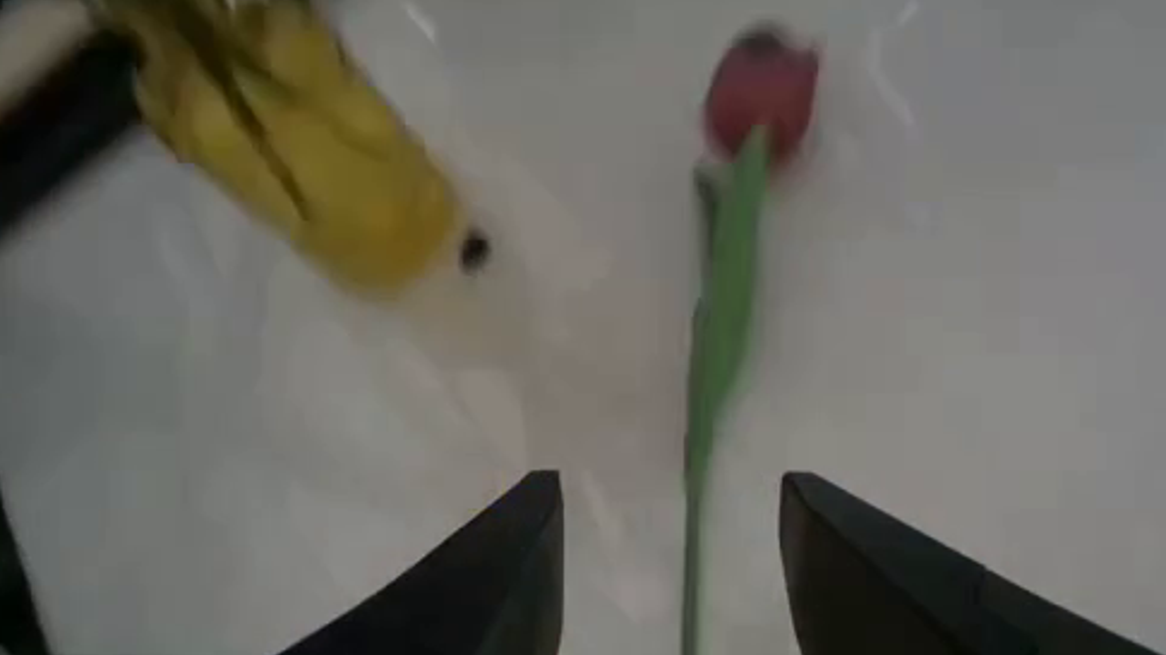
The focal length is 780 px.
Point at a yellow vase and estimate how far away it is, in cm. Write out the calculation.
Pixel: (305, 147)
Endpoints: (216, 179), (350, 58)
Size in pixels = √((350 - 216)² + (179 - 58)²) = 181 px
Real size ≈ 5.8 cm
Distance = focal length · real size / size in pixels = 780 · 5.8 / 181 = 25.0 cm
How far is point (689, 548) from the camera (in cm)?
23.4
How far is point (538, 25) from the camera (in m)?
0.333
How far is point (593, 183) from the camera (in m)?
0.294
